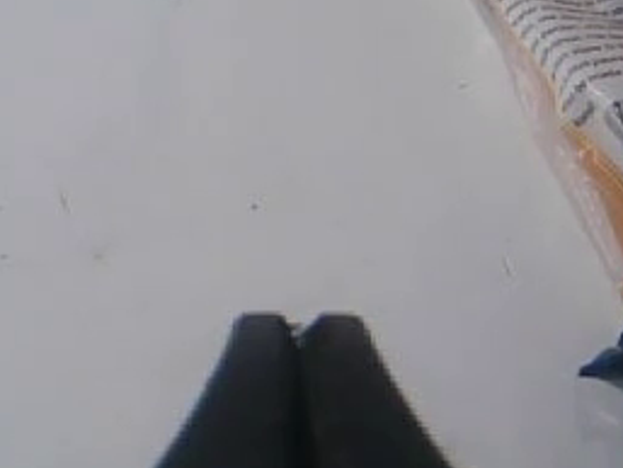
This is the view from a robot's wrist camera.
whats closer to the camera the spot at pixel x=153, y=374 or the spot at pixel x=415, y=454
spot at pixel x=415, y=454
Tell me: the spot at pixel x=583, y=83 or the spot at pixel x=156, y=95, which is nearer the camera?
spot at pixel x=583, y=83
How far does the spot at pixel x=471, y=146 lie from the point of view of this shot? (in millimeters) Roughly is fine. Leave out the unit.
277
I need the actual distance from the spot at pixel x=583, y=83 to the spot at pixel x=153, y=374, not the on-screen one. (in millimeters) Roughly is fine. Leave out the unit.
108
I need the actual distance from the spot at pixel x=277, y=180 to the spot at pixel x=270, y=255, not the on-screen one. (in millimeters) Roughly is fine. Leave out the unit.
20
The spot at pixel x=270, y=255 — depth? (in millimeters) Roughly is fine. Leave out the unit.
267
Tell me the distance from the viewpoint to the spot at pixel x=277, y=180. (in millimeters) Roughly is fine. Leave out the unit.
277
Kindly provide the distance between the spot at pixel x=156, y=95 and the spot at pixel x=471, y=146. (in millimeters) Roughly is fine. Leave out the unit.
78
